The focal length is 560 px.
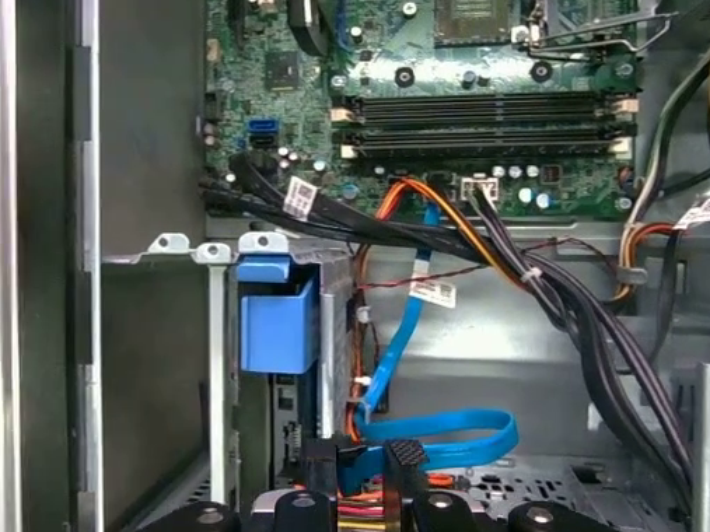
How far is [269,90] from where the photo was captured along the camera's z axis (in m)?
0.327

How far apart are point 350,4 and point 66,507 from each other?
11.34 inches

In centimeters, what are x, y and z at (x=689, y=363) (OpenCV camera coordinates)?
(14.4, 4.2, 24.7)

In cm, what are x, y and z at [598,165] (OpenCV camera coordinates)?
(13.3, -5.5, 30.9)

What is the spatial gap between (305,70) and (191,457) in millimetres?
234

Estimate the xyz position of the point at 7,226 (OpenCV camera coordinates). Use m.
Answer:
(-0.245, -0.028, 0.376)

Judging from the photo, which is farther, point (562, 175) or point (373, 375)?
point (562, 175)

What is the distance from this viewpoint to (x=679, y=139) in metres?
0.310

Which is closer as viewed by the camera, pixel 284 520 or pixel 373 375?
pixel 284 520

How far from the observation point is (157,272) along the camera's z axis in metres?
0.278

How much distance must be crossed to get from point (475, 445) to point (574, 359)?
0.602ft

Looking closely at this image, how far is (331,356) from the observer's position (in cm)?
19.9

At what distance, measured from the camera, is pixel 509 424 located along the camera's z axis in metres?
0.187

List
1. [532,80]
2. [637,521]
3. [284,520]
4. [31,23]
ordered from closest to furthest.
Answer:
[284,520], [31,23], [637,521], [532,80]

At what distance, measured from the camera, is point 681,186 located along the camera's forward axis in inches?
12.19

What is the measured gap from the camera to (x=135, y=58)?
0.770 feet

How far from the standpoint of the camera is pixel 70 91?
7.05 inches

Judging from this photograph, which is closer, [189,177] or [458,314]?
[189,177]

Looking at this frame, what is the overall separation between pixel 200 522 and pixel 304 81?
27.1 cm

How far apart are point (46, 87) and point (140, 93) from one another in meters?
0.070

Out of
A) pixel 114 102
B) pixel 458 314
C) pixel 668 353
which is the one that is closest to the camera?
pixel 114 102

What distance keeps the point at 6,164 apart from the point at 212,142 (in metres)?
0.170

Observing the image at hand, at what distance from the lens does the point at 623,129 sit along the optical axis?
28.8cm
